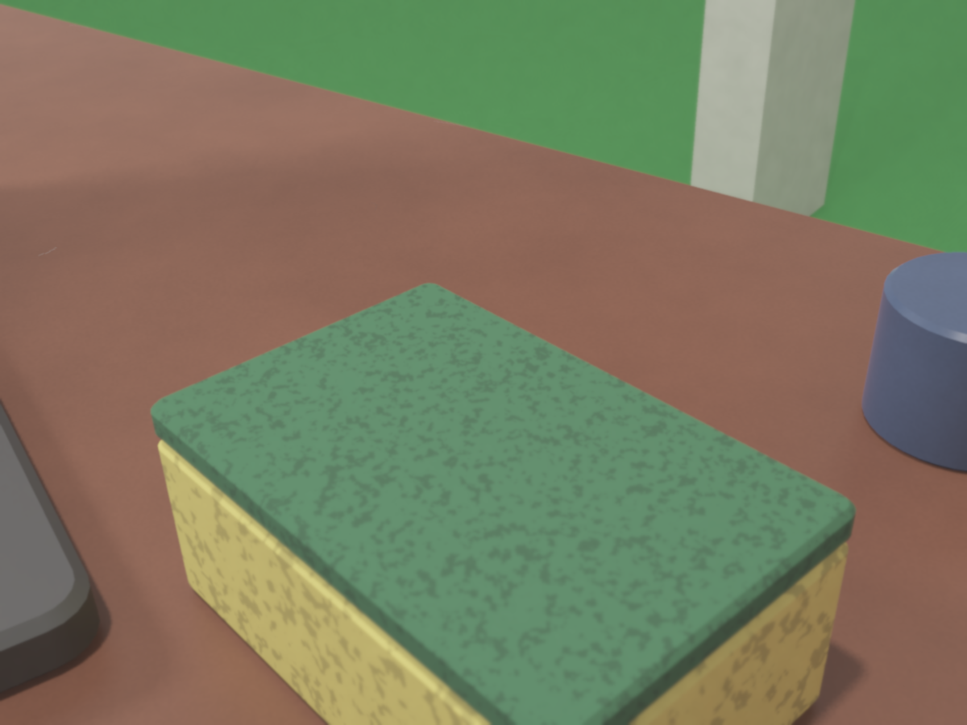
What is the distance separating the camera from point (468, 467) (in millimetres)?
160

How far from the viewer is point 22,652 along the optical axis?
174 mm

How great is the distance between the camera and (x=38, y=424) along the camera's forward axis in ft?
0.790

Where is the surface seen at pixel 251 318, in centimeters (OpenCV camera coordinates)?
(-5.8, -1.1, 27.8)

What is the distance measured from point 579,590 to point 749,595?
0.021 m

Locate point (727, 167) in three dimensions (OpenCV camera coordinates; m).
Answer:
(0.465, -0.372, 2.115)

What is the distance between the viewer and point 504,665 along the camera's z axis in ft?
0.421

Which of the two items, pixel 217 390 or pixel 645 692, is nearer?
pixel 645 692

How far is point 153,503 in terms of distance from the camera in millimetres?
217

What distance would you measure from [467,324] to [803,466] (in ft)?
0.254

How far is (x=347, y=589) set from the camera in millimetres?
143

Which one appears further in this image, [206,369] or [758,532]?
[206,369]

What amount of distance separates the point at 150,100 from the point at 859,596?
0.331 metres

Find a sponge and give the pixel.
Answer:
(496,532)

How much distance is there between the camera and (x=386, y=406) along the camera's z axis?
0.174 meters

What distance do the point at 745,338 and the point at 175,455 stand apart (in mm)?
144

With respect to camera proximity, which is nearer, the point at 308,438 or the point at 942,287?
the point at 308,438

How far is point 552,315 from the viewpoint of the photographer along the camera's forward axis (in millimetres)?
276
